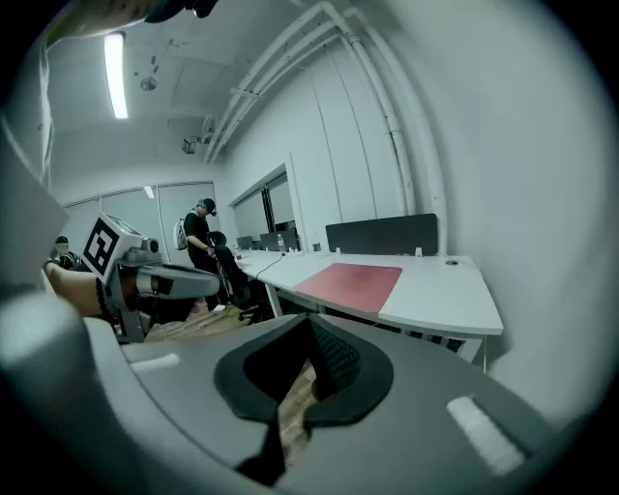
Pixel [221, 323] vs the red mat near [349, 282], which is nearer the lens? red mat near [349, 282]
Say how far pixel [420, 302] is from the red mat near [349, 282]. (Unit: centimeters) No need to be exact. 32
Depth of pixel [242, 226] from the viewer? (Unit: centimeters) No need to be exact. 296
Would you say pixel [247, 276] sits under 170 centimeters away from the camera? Yes
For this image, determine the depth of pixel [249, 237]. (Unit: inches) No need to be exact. 94
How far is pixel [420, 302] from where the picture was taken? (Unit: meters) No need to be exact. 0.40
